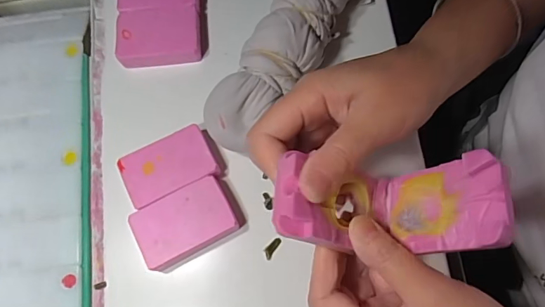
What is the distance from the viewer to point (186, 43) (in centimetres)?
36.0

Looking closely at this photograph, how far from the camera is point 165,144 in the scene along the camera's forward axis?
0.333m

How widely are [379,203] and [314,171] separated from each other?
2.47 inches

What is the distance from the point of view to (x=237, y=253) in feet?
1.062

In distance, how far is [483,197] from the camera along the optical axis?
20.6 cm

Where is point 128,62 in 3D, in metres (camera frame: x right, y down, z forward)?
(-0.120, -0.076, 0.367)

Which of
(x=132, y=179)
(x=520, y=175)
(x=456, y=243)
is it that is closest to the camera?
(x=456, y=243)

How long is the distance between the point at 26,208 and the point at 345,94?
0.854 ft

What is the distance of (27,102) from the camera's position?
36.4 cm

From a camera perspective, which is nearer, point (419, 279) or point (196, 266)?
point (419, 279)

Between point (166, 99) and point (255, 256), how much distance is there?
0.496ft

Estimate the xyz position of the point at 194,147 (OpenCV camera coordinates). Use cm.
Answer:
(-6.0, -0.5, 33.0)

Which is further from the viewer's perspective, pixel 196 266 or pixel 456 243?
pixel 196 266

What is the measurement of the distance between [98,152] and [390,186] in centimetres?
23.8

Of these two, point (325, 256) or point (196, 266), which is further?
point (196, 266)

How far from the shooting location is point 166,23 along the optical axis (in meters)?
0.367

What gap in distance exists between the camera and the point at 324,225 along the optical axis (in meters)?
0.220

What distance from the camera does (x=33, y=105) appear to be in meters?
0.363

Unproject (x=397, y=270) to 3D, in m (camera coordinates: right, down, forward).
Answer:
(0.065, 0.061, 0.218)

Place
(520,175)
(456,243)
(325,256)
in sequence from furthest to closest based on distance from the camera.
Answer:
(520,175)
(325,256)
(456,243)

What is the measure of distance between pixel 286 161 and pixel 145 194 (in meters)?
0.144

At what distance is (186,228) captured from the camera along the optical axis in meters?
0.311
